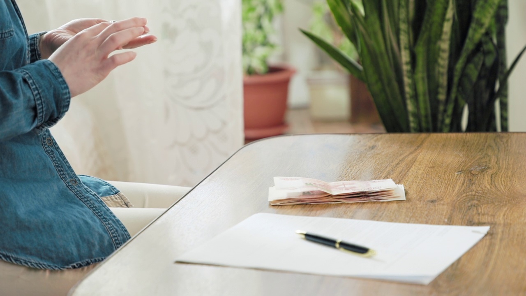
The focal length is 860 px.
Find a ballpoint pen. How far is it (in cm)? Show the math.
Position in the image: (337, 243)
Endpoints: (296, 232), (374, 254)
Size in pixels = sqrt((374 - 296)^2 + (254 - 232)^2) = 81 px
True size ≈ 8.3 cm
Depth = focal length * true size / size in pixels = 860 * 8.3 / 81 = 88.1 cm
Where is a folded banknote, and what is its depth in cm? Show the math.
Position in the image: (332, 190)
Endpoints: (268, 191), (404, 190)
Size in pixels = sqrt((404 - 268)^2 + (191 - 190)^2) = 136 px
True size ≈ 16.2 cm
Depth = focal length * true size / size in pixels = 860 * 16.2 / 136 = 102.4 cm
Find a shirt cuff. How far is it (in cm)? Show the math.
Position in the image: (47, 91)
Endpoints: (39, 60), (55, 123)
Size in pixels = sqrt((55 - 39)^2 + (123 - 60)^2) = 65 px
True size ≈ 7.6 cm
Depth = focal length * true size / size in pixels = 860 * 7.6 / 65 = 100.6 cm
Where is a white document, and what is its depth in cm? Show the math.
Position in the image: (321, 259)
Endpoints: (178, 259), (474, 244)
Size in pixels = sqrt((474 - 178)^2 + (259 - 244)^2) = 296 px
True size ≈ 30.4 cm
Depth = focal length * true size / size in pixels = 860 * 30.4 / 296 = 88.3 cm
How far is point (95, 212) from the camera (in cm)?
109.5
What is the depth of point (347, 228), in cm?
93.0
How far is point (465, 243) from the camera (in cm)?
87.5
